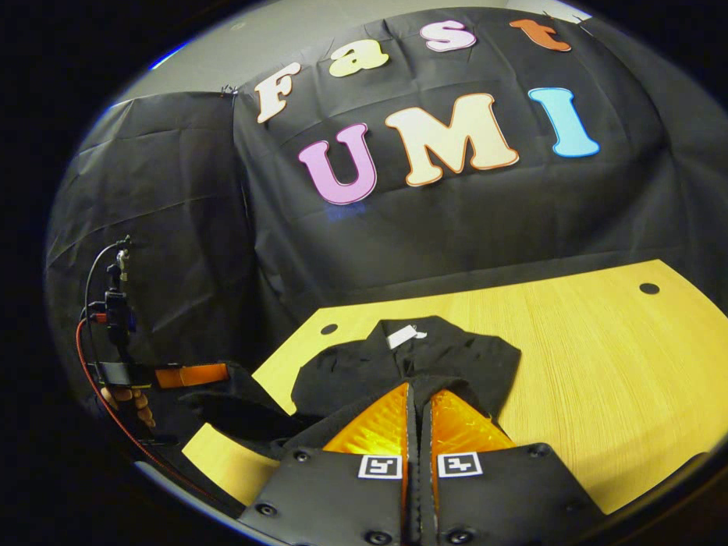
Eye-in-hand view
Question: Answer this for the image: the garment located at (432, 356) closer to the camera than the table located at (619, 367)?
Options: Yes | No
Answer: No

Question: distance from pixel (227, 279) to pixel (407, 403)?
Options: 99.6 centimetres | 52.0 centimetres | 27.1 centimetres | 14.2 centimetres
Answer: 99.6 centimetres

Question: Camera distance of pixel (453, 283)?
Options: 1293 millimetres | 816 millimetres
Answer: 816 millimetres

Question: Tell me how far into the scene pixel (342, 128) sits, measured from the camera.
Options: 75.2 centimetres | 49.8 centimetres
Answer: 75.2 centimetres

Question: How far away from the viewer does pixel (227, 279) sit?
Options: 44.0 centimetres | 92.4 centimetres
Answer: 92.4 centimetres

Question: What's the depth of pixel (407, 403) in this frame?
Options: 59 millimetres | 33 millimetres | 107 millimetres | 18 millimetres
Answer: 107 millimetres

